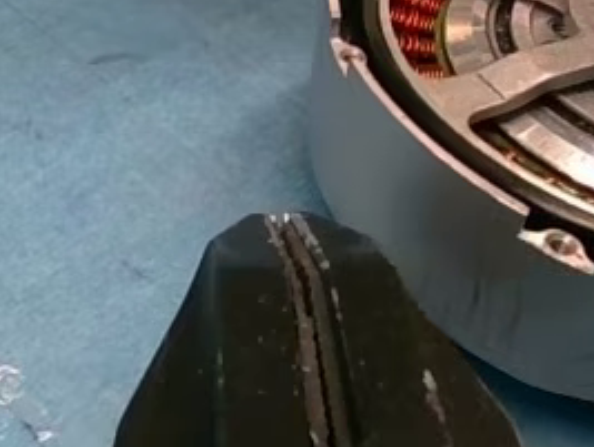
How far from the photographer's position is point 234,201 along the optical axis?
0.434ft

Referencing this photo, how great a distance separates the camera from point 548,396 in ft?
0.394

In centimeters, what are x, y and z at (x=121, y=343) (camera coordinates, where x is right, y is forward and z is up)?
(-2.3, 11.3, -1.6)

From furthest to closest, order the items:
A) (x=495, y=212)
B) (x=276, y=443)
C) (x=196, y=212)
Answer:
(x=196, y=212), (x=495, y=212), (x=276, y=443)

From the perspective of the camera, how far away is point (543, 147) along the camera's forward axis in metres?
0.108

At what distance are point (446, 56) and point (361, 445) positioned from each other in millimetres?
67

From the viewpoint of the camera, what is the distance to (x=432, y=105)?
0.356ft

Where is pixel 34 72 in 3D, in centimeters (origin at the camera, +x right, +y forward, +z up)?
(-4.5, 14.5, 2.6)

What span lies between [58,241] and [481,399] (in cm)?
7.0

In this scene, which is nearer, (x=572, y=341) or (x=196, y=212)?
(x=572, y=341)

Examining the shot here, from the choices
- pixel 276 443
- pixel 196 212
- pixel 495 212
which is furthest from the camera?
pixel 196 212

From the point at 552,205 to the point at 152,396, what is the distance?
0.162 feet

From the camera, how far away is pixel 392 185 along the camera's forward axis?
0.109 metres

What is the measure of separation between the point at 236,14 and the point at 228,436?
0.115 m

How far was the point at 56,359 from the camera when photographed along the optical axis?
0.110 meters

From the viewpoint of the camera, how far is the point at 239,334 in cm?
7.2

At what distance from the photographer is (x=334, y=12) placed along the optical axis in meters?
0.117

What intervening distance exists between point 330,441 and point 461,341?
5.1 cm

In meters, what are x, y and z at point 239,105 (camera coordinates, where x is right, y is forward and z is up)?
(-0.010, 0.147, 0.020)

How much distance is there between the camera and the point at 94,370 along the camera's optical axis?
4.33 inches

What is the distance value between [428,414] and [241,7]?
114 millimetres

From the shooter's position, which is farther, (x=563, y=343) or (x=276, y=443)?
(x=563, y=343)
